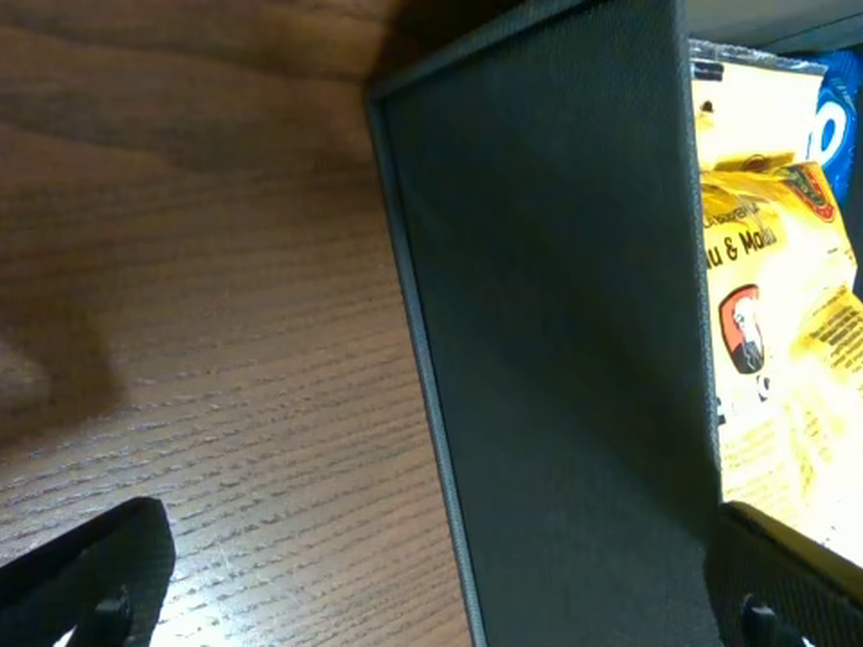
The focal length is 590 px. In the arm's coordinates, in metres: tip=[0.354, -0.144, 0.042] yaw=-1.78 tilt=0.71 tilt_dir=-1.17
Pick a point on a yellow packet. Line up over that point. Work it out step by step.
Yellow packet: at (808, 365)
Going straight down, the gripper lands at: (294, 448)
Gap right in the image ≈ 0.096 m
Gap up in the image ≈ 0.023 m
Image right, in the arm's axes = (cos(yaw), sin(yaw)) = (cos(-1.78), sin(-1.78)) = (-0.208, -0.978)
Image up, in the arm's axes = (-sin(yaw), cos(yaw)) = (0.978, -0.208)
Move = gap right × image right + gap up × image up = 0.096 × (-0.208, -0.978) + 0.023 × (0.978, -0.208) = (0.003, -0.099) m
Target = tip + move = (0.354, -0.144) + (0.003, -0.099) = (0.357, -0.243) m
Distance to move = √(0.003² + (-0.099)²) = 0.099 m
Lined up already (within 0.02 m)? 0.099 ≥ 0.02, so no
